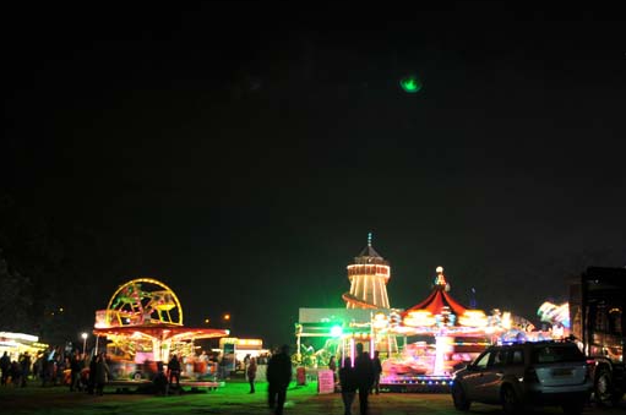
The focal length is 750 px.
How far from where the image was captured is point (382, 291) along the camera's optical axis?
6269 cm

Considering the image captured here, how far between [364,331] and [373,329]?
196 cm

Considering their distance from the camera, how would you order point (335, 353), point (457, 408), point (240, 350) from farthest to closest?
point (240, 350) > point (335, 353) > point (457, 408)

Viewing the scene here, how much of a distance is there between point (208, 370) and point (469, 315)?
52.2 feet

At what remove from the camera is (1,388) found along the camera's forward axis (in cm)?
3443

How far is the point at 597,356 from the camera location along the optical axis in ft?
70.5

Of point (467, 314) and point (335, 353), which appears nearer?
point (467, 314)

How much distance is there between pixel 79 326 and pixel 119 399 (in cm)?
4670

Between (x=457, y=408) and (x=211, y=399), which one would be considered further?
(x=211, y=399)

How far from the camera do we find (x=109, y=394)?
98.7ft

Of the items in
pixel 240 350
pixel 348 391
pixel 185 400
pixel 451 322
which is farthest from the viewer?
pixel 240 350

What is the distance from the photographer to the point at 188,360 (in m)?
43.0

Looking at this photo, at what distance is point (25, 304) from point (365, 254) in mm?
27059

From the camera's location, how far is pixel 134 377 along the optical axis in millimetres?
33611

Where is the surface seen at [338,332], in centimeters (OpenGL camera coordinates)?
(127, -608, -3656)

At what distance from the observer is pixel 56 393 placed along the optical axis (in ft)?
98.7

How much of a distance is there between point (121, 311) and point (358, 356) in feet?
81.4

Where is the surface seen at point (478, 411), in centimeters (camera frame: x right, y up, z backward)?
(427, -528, -1915)

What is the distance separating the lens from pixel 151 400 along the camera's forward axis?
25.6 meters

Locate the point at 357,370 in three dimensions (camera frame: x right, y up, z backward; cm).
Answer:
(91, -334, -1538)

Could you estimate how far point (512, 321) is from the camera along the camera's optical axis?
35.9 m

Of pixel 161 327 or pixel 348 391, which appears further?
pixel 161 327

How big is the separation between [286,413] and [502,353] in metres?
5.69
